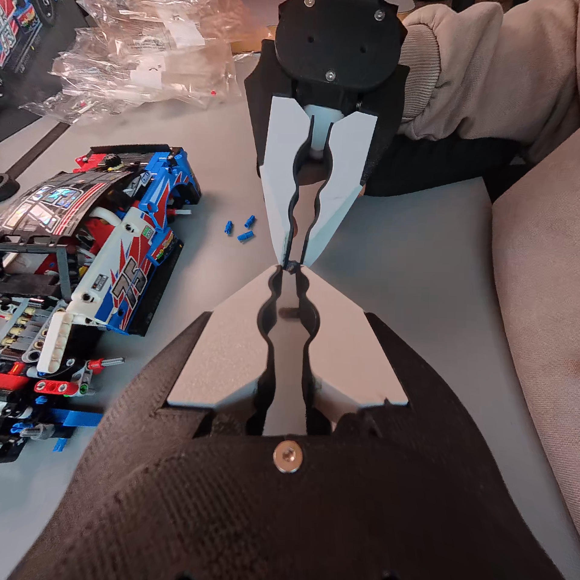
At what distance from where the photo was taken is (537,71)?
0.666ft

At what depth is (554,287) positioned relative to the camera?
14.5 centimetres

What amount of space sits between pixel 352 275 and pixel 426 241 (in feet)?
0.242

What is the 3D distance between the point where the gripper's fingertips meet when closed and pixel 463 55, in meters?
0.223

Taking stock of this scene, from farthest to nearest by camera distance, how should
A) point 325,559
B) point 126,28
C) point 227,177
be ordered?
1. point 126,28
2. point 227,177
3. point 325,559

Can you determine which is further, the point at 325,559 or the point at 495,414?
the point at 495,414

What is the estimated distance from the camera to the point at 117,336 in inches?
7.84

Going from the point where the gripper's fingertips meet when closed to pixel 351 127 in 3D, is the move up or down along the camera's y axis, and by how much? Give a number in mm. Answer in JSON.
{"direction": "up", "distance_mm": 82}

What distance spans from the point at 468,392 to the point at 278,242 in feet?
0.501

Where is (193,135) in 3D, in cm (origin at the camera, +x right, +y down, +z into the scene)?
(-13.5, -21.7, 34.2)

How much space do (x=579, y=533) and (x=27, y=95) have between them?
773mm

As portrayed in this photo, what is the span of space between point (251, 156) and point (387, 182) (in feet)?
0.559

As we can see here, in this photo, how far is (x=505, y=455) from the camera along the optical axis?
0.137 metres

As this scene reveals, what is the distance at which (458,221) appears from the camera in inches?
8.66

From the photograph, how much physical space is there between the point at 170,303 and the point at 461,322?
230mm

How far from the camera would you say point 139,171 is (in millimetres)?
209

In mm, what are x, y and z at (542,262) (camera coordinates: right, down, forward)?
(161, -18, 155)

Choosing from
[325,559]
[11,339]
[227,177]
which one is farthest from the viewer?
[227,177]

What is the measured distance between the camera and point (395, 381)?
0.070 metres

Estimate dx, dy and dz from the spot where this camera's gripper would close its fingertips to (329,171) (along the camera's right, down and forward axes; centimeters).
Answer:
(2.5, -6.1, 0.2)

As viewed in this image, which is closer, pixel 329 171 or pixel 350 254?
pixel 329 171

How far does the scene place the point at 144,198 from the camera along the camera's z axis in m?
0.208

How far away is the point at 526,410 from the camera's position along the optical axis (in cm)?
14.6

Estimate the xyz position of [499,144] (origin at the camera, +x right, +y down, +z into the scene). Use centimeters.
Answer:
(20.5, -14.2, 23.8)

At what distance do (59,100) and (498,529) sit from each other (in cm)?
65.9

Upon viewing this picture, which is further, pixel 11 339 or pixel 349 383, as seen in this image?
pixel 11 339

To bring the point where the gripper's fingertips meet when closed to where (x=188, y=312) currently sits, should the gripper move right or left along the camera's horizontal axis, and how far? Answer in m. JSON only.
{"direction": "left", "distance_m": 0.085}
